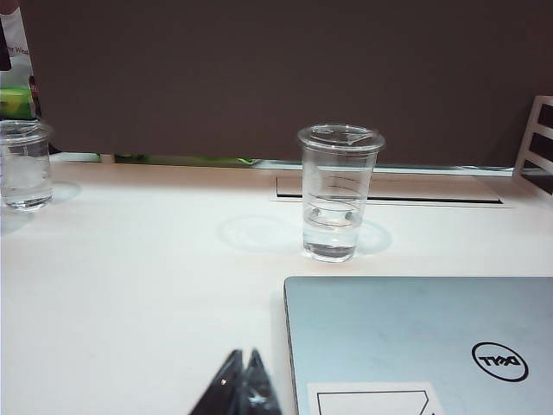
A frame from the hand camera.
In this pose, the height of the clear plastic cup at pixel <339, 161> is 14.4 centimeters.
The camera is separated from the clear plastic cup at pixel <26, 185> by 54.0 centimeters.
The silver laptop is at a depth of 31.9 centimeters.
